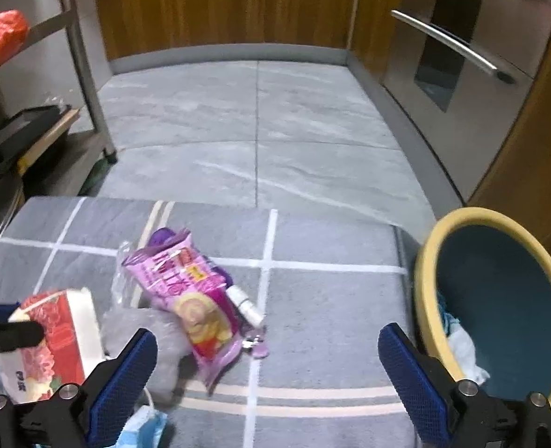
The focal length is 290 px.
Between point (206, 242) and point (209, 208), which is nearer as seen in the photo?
point (206, 242)

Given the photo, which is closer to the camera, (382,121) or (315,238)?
(315,238)

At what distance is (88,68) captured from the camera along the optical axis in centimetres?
50.6

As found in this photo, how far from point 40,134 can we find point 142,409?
60.2 centimetres

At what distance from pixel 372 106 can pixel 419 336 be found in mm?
989

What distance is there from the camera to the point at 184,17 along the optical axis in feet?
3.417

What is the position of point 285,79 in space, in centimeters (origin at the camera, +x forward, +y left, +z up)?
(111.9, -4.4, 62.0)

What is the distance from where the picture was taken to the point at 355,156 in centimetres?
77.7

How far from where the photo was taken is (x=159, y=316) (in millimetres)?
188

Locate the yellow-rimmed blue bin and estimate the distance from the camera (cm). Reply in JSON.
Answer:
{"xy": [502, 302], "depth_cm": 32.0}

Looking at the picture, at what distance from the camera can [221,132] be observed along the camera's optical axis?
0.821 meters

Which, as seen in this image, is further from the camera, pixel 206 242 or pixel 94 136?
pixel 94 136

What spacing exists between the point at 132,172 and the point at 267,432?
713mm

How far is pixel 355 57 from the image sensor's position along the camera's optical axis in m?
1.139

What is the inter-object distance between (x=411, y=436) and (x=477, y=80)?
61.6cm

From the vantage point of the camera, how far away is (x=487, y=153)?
436 millimetres

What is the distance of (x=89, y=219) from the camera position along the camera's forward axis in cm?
29.2

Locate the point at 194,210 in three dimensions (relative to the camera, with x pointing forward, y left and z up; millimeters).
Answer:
(306, 89, 16)
